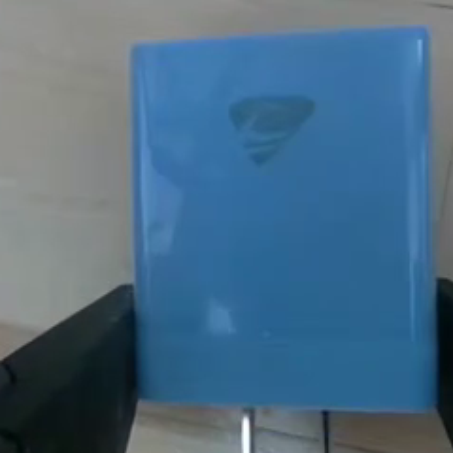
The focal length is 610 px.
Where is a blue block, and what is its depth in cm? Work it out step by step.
Location: (280, 119)
Endpoints: (279, 36), (287, 406)
Apparent size = sqrt((287 - 279)**2 + (406 - 36)**2) = 370 px
True size ~ 5.6 cm
Distance = focal length * true size / apparent size = 610 * 5.6 / 370 = 9.2 cm
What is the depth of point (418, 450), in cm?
11.4
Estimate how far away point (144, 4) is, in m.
0.12
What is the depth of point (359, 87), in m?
0.09
